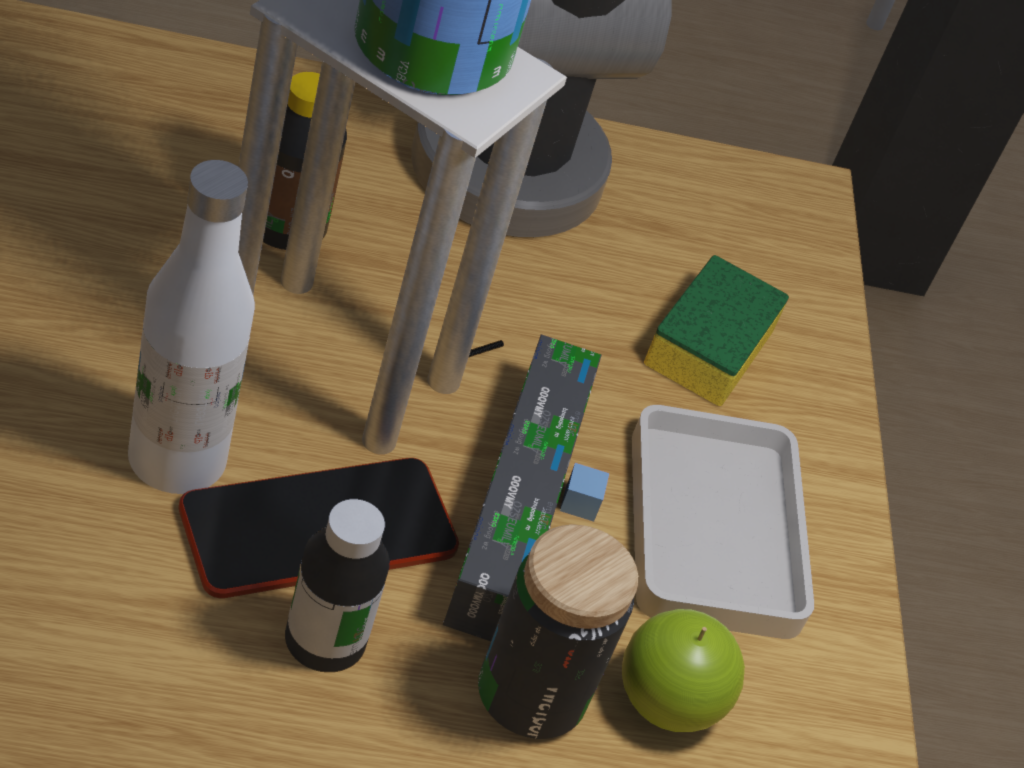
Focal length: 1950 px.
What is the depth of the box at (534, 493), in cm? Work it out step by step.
Real size ≈ 4.2 cm
Edge pixels: (492, 479), (557, 501)
Apparent size = √((557 - 492)² + (501 - 479)²) = 69 px
Depth = focal length · real size / apparent size = 1950 · 4.2 / 69 = 118.7 cm
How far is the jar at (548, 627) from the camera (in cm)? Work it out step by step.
Real size ≈ 6.4 cm
Edge pixels: (504, 607), (611, 656)
Apparent size = √((611 - 504)² + (656 - 607)²) = 118 px
Depth = focal length · real size / apparent size = 1950 · 6.4 / 118 = 105.8 cm
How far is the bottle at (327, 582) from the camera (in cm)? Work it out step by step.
Real size ≈ 4.7 cm
Edge pixels: (298, 574), (380, 597)
Apparent size = √((380 - 298)² + (597 - 574)²) = 85 px
Depth = focal length · real size / apparent size = 1950 · 4.7 / 85 = 107.8 cm
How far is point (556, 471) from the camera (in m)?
1.186
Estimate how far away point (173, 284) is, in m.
1.061
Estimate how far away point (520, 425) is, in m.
1.204
